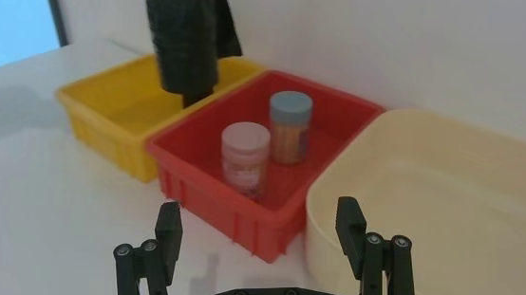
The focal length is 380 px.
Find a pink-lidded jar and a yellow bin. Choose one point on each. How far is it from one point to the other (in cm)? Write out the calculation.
Pink-lidded jar: pixel (246, 140), depth ≈ 37.7 cm
Yellow bin: pixel (118, 107), depth ≈ 56.9 cm
Difference in the image plane ≈ 19.7 cm
Depth difference = 56.9 - 37.7 = 19.2 cm
Total distance = √(difference in the image plane² + depth difference²) = √(19.7² + 19.2²) = 27.5 cm
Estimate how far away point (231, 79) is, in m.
0.58
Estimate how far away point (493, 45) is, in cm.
37.7
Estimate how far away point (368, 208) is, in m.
0.41
